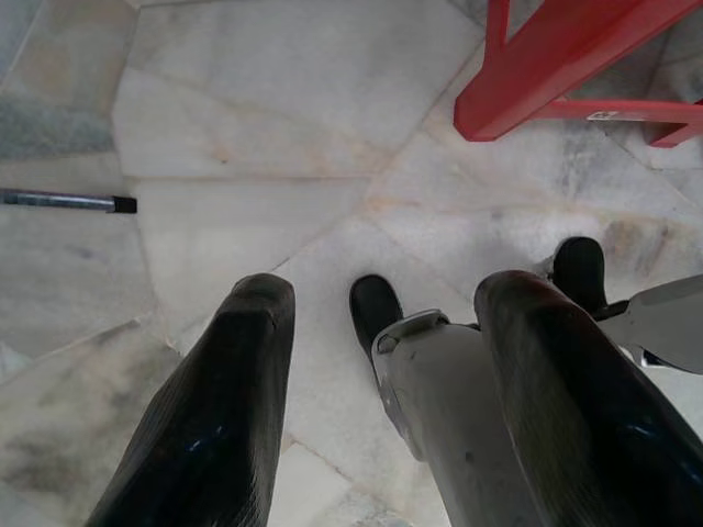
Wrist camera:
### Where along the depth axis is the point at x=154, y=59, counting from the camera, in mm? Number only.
614

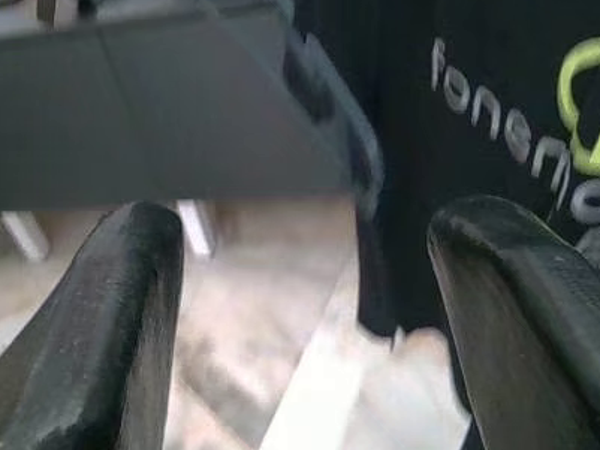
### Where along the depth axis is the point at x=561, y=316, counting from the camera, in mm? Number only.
67

